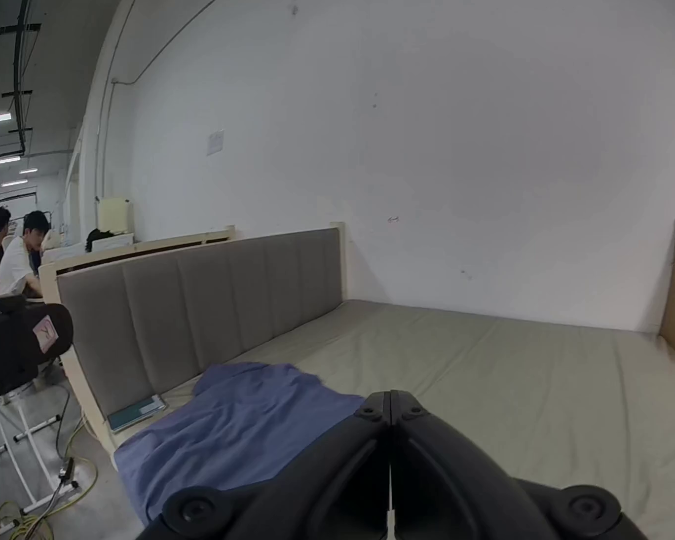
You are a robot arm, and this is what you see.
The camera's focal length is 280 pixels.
From where this photo was taken, how far away is the surface at 202,456, in centimeters? Round it. Answer in a sentence.
Answer:
Its depth is about 42 centimeters.
In this picture, how far from the camera is the surface at 368,309, in centimeters? Round it. Tell me briefly.
Answer:
Close to 121 centimeters.
checking depth order, the surface at 416,469 or the surface at 333,72 nearer the camera? Answer in a sentence.
Answer:
Pretty sure it's the surface at 416,469.
Identify the one closer to the camera: the surface at 436,202 or the surface at 297,414. Answer in a sentence.
Answer:
The surface at 297,414 is the nearer one.
depth from camera for the surface at 246,295
Use centimeters. Round it. Tell me briefly.
Answer:
Roughly 88 centimeters from the viewpoint.
